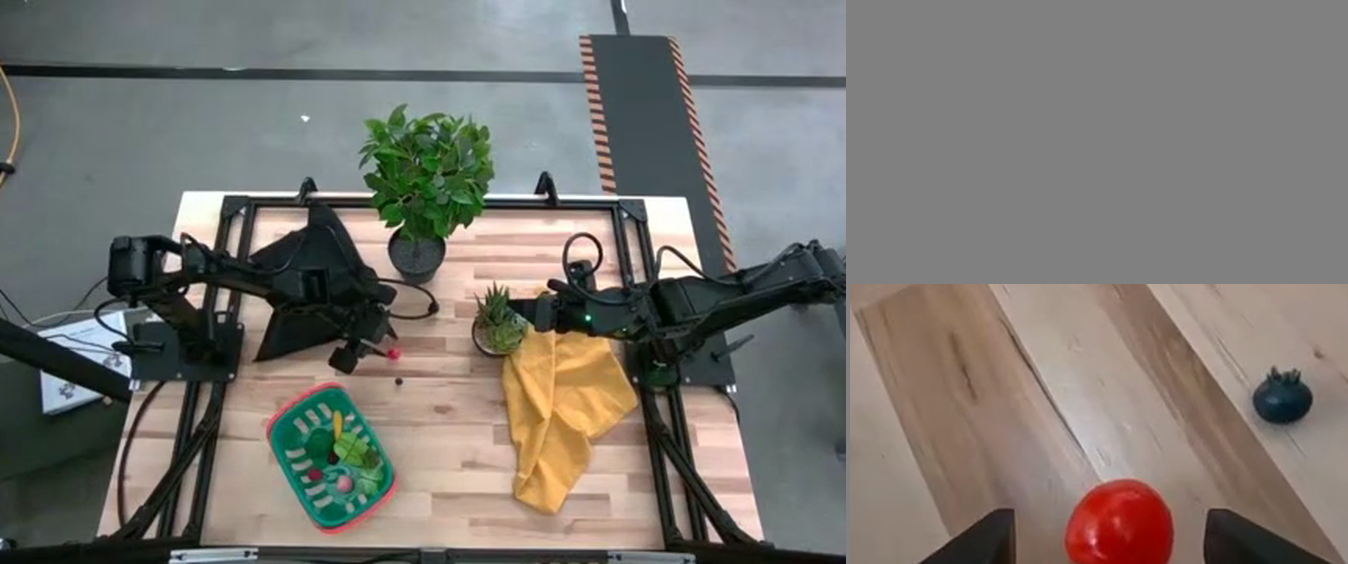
Relative to the camera, the small dark berry at <1285, 395> sits at a depth of 147 millimeters.
The actual distance between the small dark berry at <1285, 395> and the red toy cherry at <1118, 534> is close to 60 millimeters.
Looking at the red toy cherry at <1118, 534> and the spot at pixel <892, 464>, what sits nearer the lens is the red toy cherry at <1118, 534>.
In camera coordinates, the spot at pixel <857, 330> has a depth of 174 millimeters.
The distance between the lens and the spot at pixel <1186, 390> is 161 millimeters.
The spot at pixel <929, 482> lies at a distance from the spot at pixel <1079, 422> of about 46 millimeters.
